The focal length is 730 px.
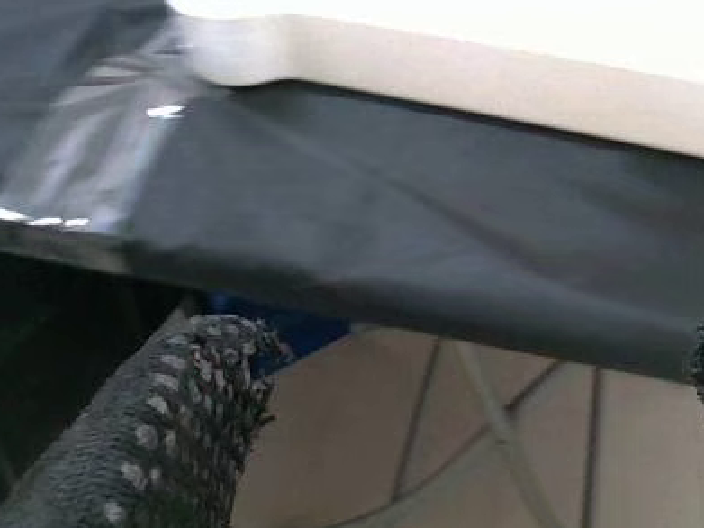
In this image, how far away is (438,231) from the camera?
0.848 ft

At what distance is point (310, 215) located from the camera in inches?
10.55

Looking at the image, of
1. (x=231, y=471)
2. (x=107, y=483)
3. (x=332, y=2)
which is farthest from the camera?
(x=332, y=2)

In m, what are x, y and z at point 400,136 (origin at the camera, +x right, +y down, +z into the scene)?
(0.021, -0.053, 0.310)

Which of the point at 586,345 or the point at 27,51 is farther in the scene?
the point at 27,51

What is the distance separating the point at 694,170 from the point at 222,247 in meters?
0.188

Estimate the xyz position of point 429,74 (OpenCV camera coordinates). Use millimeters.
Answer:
(34, -83, 325)

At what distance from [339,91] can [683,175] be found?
155mm

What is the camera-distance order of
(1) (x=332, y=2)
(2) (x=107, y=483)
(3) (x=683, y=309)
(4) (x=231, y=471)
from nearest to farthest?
1. (2) (x=107, y=483)
2. (4) (x=231, y=471)
3. (3) (x=683, y=309)
4. (1) (x=332, y=2)

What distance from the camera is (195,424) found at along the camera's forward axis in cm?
7.9

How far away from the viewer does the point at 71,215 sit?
27.0cm

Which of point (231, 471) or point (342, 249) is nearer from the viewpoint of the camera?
point (231, 471)

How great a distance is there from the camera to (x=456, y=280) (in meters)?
0.240

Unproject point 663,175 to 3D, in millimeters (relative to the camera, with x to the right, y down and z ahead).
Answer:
(124, -35, 284)

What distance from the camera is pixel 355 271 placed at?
0.246m

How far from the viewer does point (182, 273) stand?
26.2 centimetres

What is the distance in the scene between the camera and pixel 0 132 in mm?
315

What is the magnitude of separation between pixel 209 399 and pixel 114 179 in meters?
0.221

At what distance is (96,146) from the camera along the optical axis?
0.304 metres

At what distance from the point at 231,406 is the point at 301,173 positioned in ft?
0.677

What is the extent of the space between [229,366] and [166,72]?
11.41 inches

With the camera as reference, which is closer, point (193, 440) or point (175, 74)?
point (193, 440)

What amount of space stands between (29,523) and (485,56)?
0.936 ft
